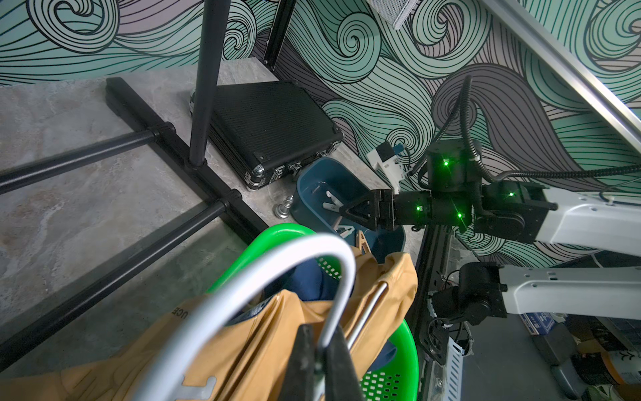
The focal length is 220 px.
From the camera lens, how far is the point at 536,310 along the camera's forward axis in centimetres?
34.9

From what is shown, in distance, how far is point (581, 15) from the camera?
412 millimetres

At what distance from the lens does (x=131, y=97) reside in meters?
0.371

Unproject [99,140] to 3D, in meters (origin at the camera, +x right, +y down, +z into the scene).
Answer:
(-0.339, -0.094, 0.350)

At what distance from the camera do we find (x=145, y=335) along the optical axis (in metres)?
0.194

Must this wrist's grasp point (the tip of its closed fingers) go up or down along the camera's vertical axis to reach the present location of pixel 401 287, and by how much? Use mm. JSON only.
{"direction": "down", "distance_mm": 26}

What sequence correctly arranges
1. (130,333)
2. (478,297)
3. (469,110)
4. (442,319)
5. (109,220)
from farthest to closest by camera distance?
1. (469,110)
2. (442,319)
3. (478,297)
4. (109,220)
5. (130,333)

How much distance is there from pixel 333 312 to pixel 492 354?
2.157 feet

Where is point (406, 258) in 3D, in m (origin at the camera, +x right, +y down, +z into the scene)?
(0.094, 0.053, 0.234)

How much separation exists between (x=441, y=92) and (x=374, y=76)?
0.583 feet

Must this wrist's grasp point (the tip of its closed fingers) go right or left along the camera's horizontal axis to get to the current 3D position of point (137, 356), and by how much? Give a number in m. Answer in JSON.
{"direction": "left", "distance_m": 0.142}

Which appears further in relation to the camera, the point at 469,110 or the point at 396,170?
the point at 469,110

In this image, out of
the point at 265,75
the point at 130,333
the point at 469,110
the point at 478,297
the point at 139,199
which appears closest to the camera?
the point at 130,333

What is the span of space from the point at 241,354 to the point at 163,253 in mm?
195

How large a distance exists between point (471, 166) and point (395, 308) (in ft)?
0.700

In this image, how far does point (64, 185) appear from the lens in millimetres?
300

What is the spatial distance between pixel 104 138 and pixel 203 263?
24.8 centimetres

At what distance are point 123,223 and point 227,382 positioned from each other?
0.270m

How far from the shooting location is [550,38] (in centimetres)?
42.1

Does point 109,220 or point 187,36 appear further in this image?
point 187,36

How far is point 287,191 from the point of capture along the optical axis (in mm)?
477

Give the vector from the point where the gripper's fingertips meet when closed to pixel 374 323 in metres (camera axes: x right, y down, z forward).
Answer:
(0.054, 0.053, 0.113)

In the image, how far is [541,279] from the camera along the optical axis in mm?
349

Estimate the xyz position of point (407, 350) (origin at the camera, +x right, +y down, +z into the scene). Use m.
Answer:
(0.124, 0.186, 0.306)

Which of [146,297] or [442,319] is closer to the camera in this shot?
[146,297]

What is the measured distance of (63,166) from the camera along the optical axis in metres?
0.302

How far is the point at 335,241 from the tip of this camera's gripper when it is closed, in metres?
0.047
